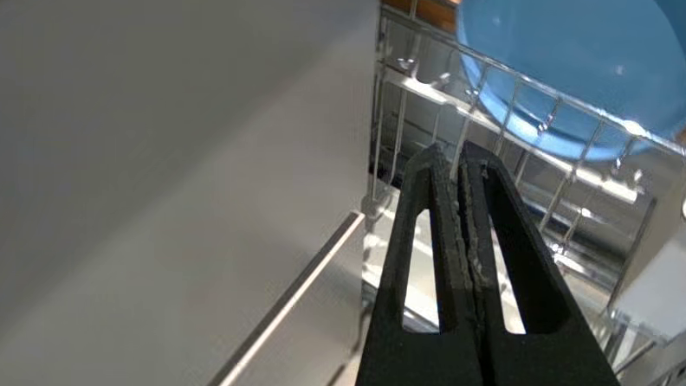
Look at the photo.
### Tell me how far into the scene the spot at pixel 481,44 sits, measured from the camera. (in centimeters)
48.3

### Depth of the spot at pixel 411,23 from the viewer? (in centimeters)
49.7

### What is the depth value of the spot at pixel 646,36? (in centimeters)
41.0

